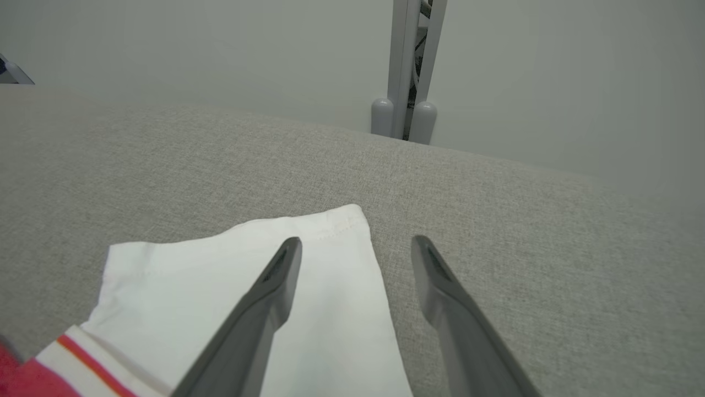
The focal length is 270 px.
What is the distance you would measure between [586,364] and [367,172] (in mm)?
157

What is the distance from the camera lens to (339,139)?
0.755 feet

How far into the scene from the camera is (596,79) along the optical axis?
0.338 metres

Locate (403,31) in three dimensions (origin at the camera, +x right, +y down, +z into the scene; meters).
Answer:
(0.072, -0.261, 0.372)

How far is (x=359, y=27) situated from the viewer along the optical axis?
384mm

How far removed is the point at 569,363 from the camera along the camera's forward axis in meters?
0.113

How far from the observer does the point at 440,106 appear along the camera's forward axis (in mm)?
441

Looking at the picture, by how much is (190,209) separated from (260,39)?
0.402 meters

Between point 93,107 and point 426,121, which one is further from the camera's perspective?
point 426,121

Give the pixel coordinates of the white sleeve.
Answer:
(221, 275)

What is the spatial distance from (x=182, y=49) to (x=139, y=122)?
1.118 ft

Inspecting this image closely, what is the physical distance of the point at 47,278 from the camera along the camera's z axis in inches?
5.57

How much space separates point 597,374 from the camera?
0.110 meters

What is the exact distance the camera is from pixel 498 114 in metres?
0.422

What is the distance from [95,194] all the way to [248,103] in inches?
16.86

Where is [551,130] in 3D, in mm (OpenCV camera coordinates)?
(305, -137, 408)

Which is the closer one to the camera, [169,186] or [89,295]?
[89,295]

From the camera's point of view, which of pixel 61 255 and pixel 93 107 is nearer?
pixel 61 255
